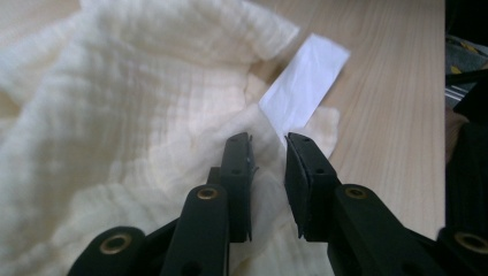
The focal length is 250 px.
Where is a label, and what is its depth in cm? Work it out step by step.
Pixel: (305, 86)
Endpoints: (282, 72), (320, 101)
Span in pixels = √((320 - 282)² + (101 - 72)²) = 48 px
True span ≈ 3.2 cm
Depth = focal length · true span / span in pixels = 250 · 3.2 / 48 = 16.7 cm
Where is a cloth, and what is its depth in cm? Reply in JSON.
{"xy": [115, 104], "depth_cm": 11.1}
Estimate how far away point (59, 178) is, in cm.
9.1
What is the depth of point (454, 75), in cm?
116.6
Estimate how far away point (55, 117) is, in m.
0.095
